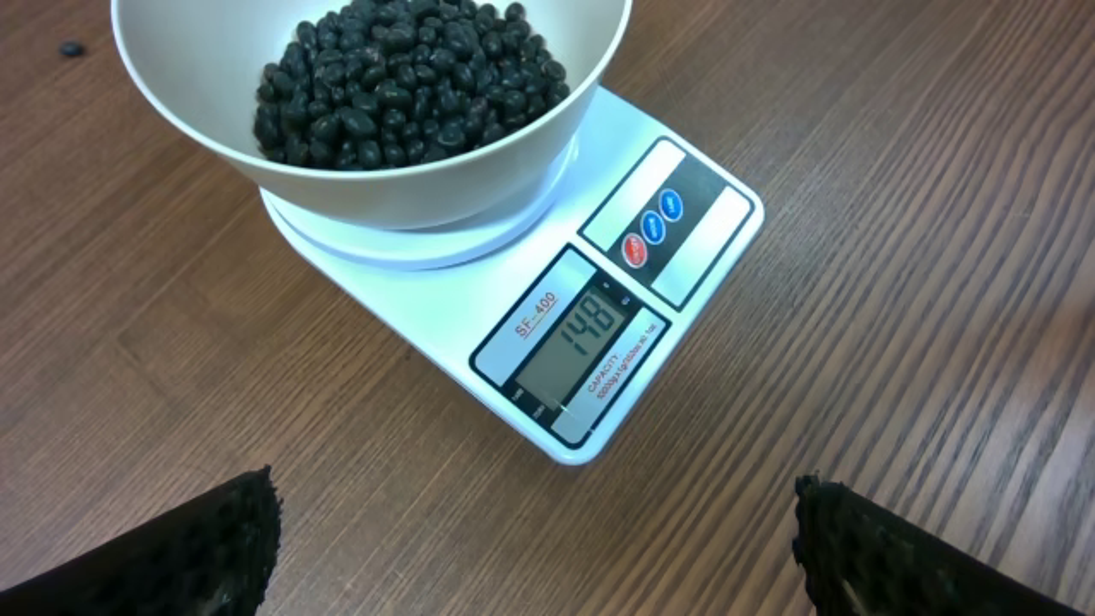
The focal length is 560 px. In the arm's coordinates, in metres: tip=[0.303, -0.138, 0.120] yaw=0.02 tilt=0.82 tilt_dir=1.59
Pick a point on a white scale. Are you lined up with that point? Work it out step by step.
White scale: at (544, 296)
Where the gripper would land, going straight down: (547, 515)
Offset right in the picture ≈ -0.001 m
Offset up in the picture ≈ 0.084 m
Picture right, in the arm's axes = (cos(yaw), sin(yaw)) = (cos(0.02), sin(0.02)) = (1.000, 0.020)
Picture up, in the arm's axes = (-sin(yaw), cos(yaw)) = (-0.020, 1.000)
Move = offset right · picture right + offset up · picture up = -0.001 · (1.000, 0.020) + 0.084 · (-0.020, 1.000) = (-0.003, 0.084) m
Target = tip + move = (0.303, -0.138) + (-0.003, 0.084) = (0.300, -0.054) m
Length of the move = √((-0.003)² + 0.084²) = 0.084 m
Lined up (within 0.02 m)? 0.084 ≥ 0.02, so no
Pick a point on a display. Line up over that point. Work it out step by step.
Display: at (575, 343)
Where the gripper would land, going straight down: (547, 515)
Offset right in the picture ≈ 0.011 m
Offset up in the picture ≈ 0.066 m
Picture right, in the arm's axes = (cos(yaw), sin(yaw)) = (cos(0.02), sin(0.02)) = (1.000, 0.020)
Picture up, in the arm's axes = (-sin(yaw), cos(yaw)) = (-0.020, 1.000)
Move = offset right · picture right + offset up · picture up = 0.011 · (1.000, 0.020) + 0.066 · (-0.020, 1.000) = (0.010, 0.066) m
Target = tip + move = (0.303, -0.138) + (0.010, 0.066) = (0.313, -0.072) m
Length of the move = √(0.010² + 0.066²) = 0.067 m
Lined up already (within 0.02 m)? 0.067 ≥ 0.02, so no
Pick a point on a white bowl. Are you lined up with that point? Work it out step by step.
White bowl: at (199, 45)
Where the gripper would land, going straight down: (547, 515)
Offset right in the picture ≈ -0.131 m
Offset up in the picture ≈ 0.162 m
Picture right, in the arm's axes = (cos(yaw), sin(yaw)) = (cos(0.02), sin(0.02)) = (1.000, 0.020)
Picture up, in the arm's axes = (-sin(yaw), cos(yaw)) = (-0.020, 1.000)
Move = offset right · picture right + offset up · picture up = -0.131 · (1.000, 0.020) + 0.162 · (-0.020, 1.000) = (-0.134, 0.159) m
Target = tip + move = (0.303, -0.138) + (-0.134, 0.159) = (0.169, 0.021) m
Length of the move = √((-0.134)² + 0.159²) = 0.208 m
Lined up (within 0.02 m)? 0.208 ≥ 0.02, so no
